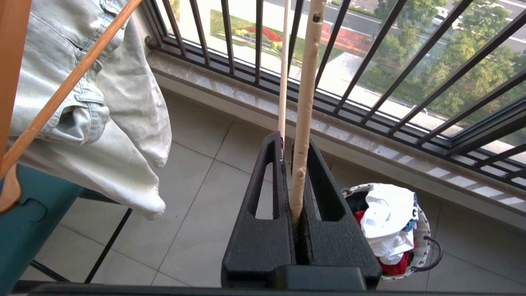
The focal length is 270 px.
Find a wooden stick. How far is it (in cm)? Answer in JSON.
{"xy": [24, 140], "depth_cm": 23.4}
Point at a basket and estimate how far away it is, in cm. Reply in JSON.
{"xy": [424, 239], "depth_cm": 104.1}
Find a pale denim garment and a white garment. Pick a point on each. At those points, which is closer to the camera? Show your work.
Pale denim garment: at (107, 158), depth ≈ 62.2 cm
White garment: at (388, 215), depth ≈ 97.7 cm
Compare the depths: 62.2 < 97.7
Answer: pale denim garment
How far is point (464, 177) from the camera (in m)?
1.17
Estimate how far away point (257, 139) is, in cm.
145.2
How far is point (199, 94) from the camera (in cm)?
141.6
